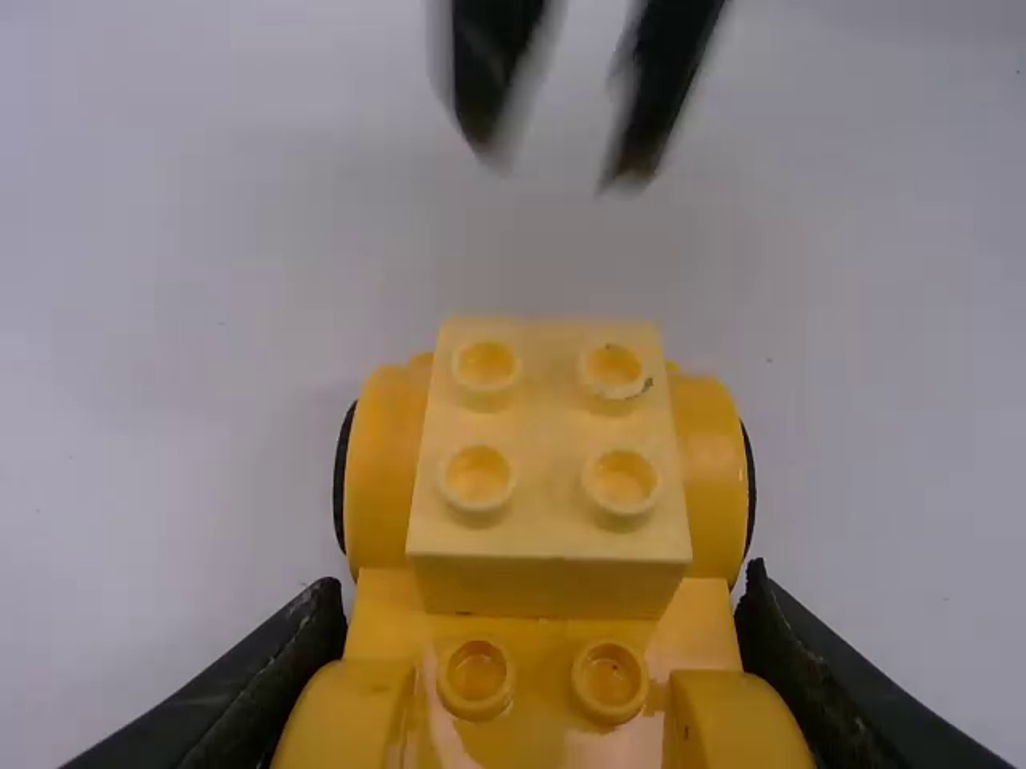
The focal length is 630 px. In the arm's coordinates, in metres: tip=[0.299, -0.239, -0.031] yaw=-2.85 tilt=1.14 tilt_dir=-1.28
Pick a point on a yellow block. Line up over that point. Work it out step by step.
Yellow block: at (550, 513)
Spot straight below the gripper: (529, 617)
Gap right in the picture ≈ 0.002 m
Gap up in the picture ≈ 0.000 m
Picture right, in the arm's axes = (cos(yaw), sin(yaw)) = (cos(-2.85), sin(-2.85)) = (-0.958, -0.287)
Picture up, in the arm's axes = (-sin(yaw), cos(yaw)) = (0.287, -0.958)
Move = gap right × picture right + gap up × picture up = 0.002 × (-0.958, -0.287) + 0.000 × (0.287, -0.958) = (-0.002, -0.001) m
New position = tip + move = (0.299, -0.239) + (-0.002, -0.001) = (0.297, -0.240) m
Length of the move = √((-0.002)² + (-0.001)²) = 0.002 m
Lined up already (within 0.02 m)? 0.002 < 0.02, so yes
